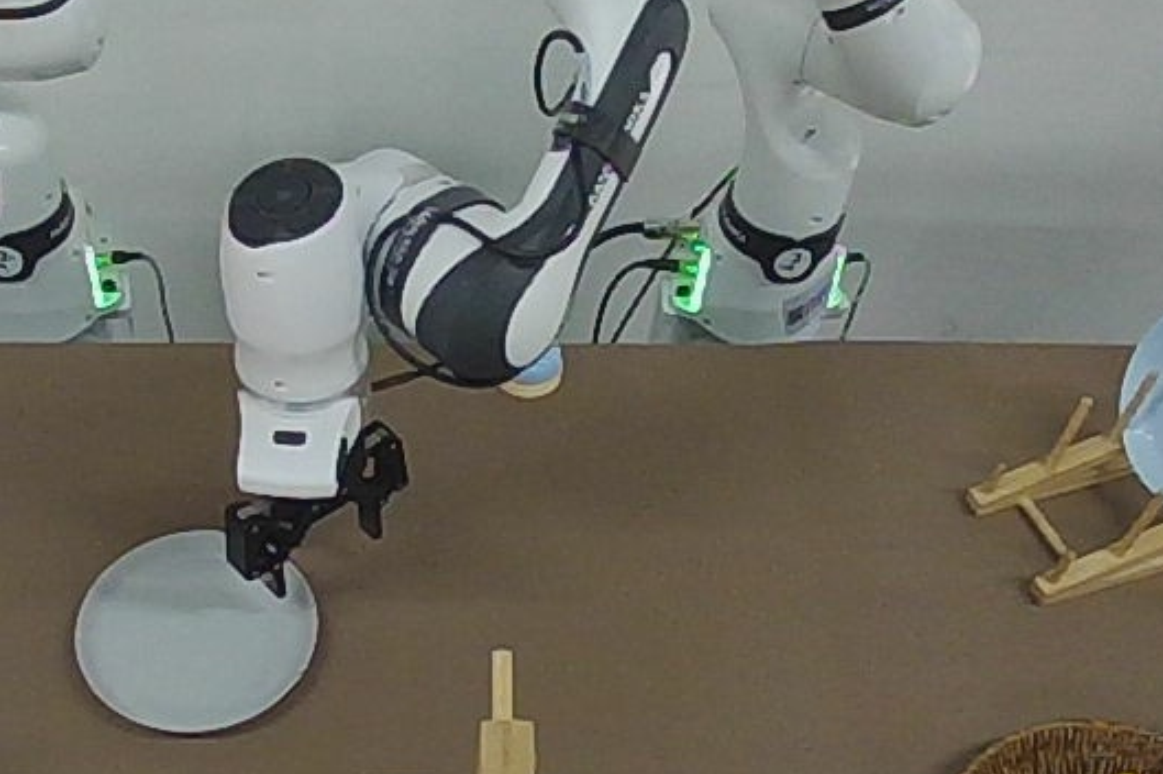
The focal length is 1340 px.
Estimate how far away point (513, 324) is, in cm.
81.0
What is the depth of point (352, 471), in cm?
95.3
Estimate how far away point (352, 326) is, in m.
0.842
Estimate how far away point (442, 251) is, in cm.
81.4
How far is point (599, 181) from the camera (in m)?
0.813
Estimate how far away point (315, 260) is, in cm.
78.7
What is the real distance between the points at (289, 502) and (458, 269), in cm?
24.0
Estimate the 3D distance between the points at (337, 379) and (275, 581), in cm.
21.3
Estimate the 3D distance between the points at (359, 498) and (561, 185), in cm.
30.3
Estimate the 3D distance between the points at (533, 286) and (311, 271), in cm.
13.3
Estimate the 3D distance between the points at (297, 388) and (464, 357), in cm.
11.3
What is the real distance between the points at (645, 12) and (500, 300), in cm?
18.8
